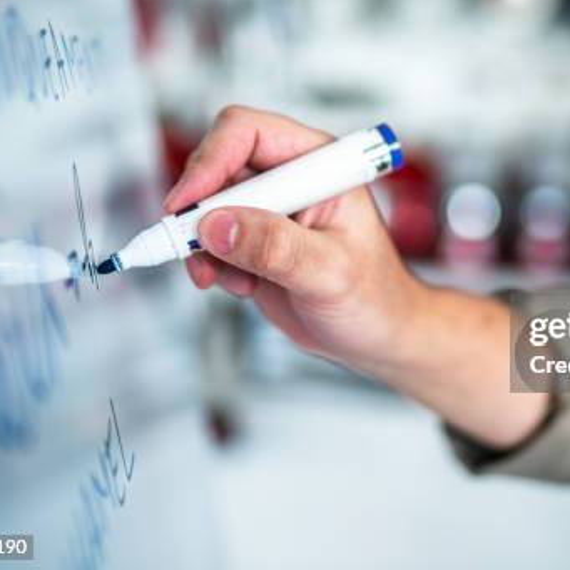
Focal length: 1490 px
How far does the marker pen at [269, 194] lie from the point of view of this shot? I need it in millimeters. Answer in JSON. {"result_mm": 566}
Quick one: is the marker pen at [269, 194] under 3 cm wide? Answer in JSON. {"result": true}
